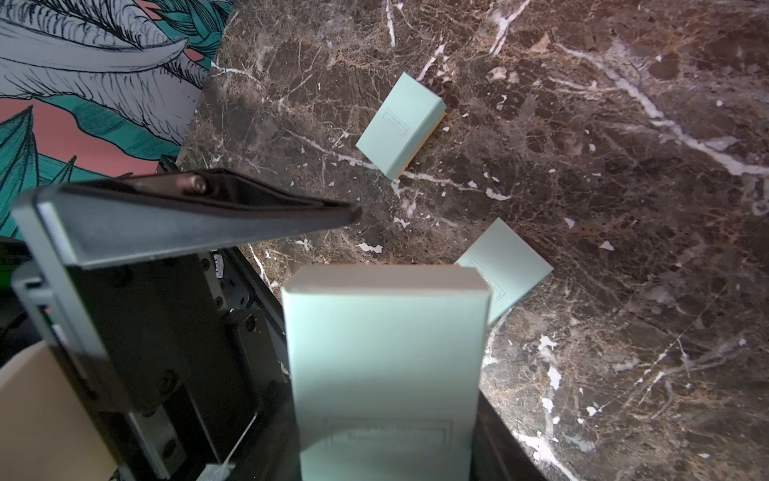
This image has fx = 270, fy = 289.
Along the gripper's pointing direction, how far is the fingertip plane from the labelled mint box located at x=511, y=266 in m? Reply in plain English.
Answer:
The gripper's remaining advance to be level with the labelled mint box located at x=511, y=266 is 0.114m.
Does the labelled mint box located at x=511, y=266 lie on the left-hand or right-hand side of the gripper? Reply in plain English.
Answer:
Relative to the gripper, the labelled mint box located at x=511, y=266 is on the right.
